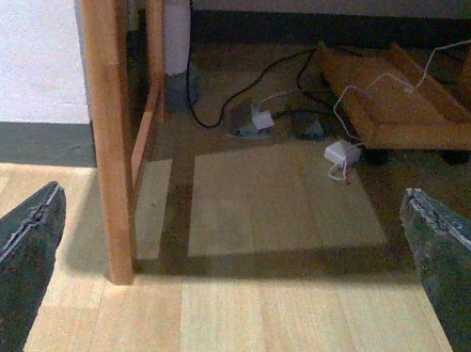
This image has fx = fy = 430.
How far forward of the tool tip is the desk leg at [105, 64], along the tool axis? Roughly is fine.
35 centimeters
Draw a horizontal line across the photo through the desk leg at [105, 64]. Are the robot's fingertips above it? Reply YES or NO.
NO
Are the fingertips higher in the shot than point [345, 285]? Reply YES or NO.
YES
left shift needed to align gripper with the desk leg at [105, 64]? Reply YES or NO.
YES
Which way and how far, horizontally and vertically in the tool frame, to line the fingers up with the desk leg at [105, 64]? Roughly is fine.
left 11 centimeters and down 12 centimeters
